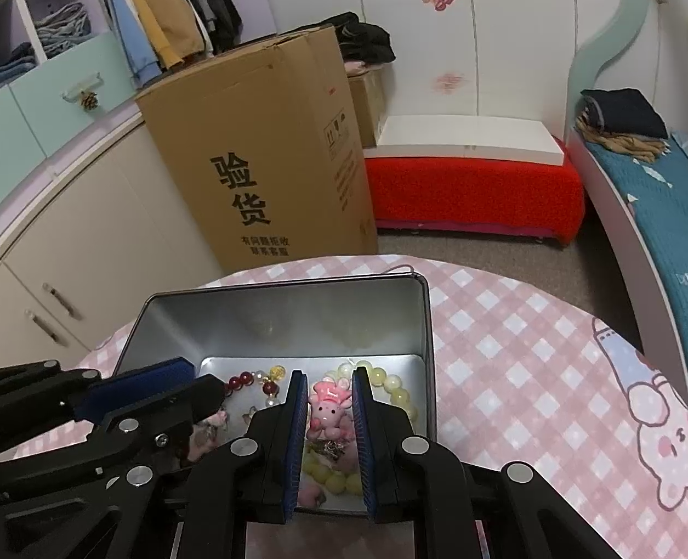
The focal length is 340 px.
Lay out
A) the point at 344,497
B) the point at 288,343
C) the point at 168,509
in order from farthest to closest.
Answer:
1. the point at 288,343
2. the point at 344,497
3. the point at 168,509

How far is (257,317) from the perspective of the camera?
0.168 m

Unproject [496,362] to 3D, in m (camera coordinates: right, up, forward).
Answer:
(0.086, -0.045, 0.172)

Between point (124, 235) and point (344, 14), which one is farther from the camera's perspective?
point (344, 14)

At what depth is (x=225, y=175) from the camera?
785 millimetres

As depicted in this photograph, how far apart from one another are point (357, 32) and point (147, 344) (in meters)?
1.049

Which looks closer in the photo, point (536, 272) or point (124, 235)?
point (124, 235)

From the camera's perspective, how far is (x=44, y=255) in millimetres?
497

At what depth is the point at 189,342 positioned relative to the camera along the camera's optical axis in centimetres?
19.0

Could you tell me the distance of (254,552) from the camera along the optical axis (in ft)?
0.403

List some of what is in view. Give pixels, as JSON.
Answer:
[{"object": "pink charm", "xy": [327, 412]}, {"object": "tin", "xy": [423, 321]}, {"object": "pale yellow bead bracelet", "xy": [387, 382]}]

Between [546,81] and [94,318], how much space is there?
164.3 cm

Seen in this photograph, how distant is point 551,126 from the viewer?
3.590 ft

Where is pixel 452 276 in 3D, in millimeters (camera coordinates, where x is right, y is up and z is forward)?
(73, 3, 220)

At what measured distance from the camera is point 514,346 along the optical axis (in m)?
0.176

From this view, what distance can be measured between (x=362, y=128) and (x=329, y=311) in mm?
1010

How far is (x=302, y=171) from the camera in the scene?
743 mm

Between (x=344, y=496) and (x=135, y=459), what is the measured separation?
10.0 centimetres
